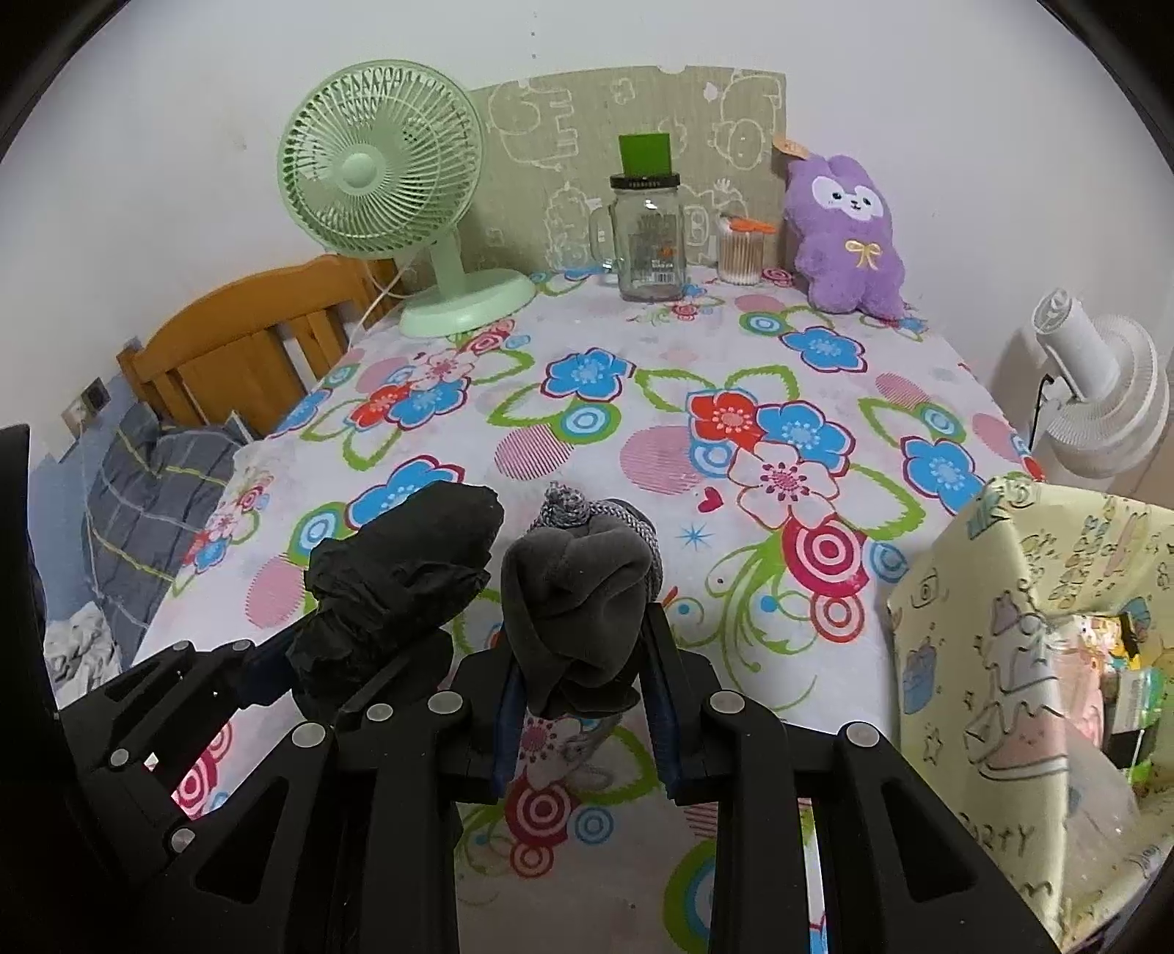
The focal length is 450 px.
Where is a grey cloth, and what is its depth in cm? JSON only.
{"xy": [577, 584], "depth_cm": 9.0}
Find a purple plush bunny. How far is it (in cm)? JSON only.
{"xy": [850, 260], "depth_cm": 36.1}
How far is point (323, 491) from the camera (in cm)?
30.2
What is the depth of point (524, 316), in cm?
45.6
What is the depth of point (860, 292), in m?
0.373
